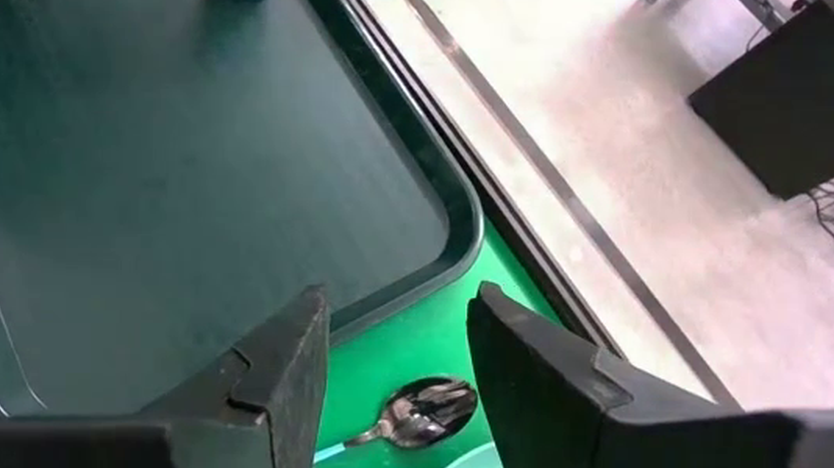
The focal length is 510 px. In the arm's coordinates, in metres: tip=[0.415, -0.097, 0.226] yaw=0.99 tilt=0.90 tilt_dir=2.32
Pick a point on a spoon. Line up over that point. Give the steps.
Spoon: at (416, 414)
Spot straight below the gripper: (269, 436)
Gap right in the image ≈ 0.093 m
Gap up in the image ≈ 0.017 m
Image right, in the arm's axes = (cos(yaw), sin(yaw)) = (cos(0.99), sin(0.99)) = (0.549, 0.836)
Image up, in the arm's axes = (-sin(yaw), cos(yaw)) = (-0.836, 0.549)
Move = gap right × image right + gap up × image up = 0.093 × (0.549, 0.836) + 0.017 × (-0.836, 0.549) = (0.037, 0.087) m
Target = tip + move = (0.415, -0.097) + (0.037, 0.087) = (0.452, -0.010) m
Distance to move = √(0.037² + 0.087²) = 0.095 m
Lined up already (within 0.02 m)? 0.095 ≥ 0.02, so no
